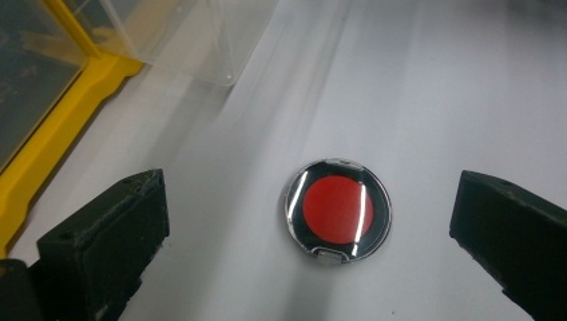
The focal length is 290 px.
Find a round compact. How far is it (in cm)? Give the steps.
Pixel: (337, 199)
Opposite edges: (285, 211), (389, 211)
Size in the image = 389 - 285 = 104 px
Actual size ≈ 6.1 cm
Depth = focal length · actual size / size in the image = 290 · 6.1 / 104 = 17.0 cm
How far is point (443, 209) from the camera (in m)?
0.18
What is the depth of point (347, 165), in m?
0.18
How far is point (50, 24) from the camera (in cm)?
16.2
